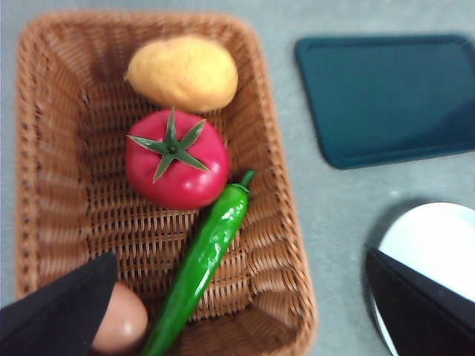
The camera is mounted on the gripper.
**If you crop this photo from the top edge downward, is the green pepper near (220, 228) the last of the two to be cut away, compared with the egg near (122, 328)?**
no

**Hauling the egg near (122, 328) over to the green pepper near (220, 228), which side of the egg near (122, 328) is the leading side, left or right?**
right

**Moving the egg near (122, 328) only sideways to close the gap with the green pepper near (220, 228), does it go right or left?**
right

